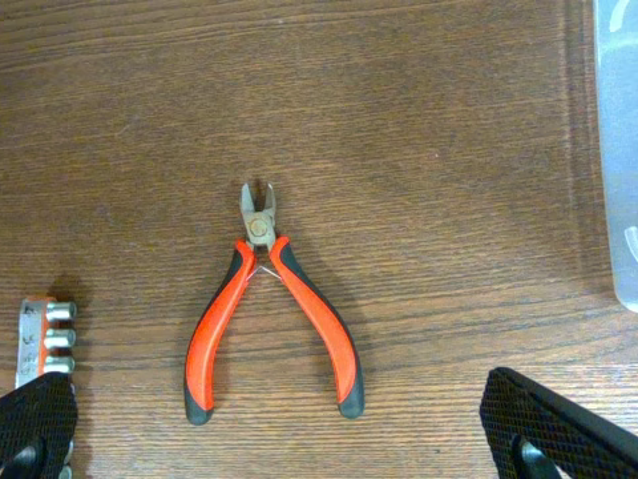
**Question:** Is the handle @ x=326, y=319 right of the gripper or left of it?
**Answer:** right

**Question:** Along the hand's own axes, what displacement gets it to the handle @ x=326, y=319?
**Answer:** right by 0.8 in, then down by 1.5 in, then forward by 3.0 in

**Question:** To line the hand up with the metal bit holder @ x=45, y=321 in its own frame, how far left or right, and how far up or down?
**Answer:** left by 4.2 in, then down by 1.9 in

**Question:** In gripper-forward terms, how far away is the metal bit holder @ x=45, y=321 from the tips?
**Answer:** about 3.5 in

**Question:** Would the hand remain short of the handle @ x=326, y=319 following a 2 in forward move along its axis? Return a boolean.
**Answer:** true

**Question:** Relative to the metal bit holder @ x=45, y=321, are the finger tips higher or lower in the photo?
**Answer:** lower

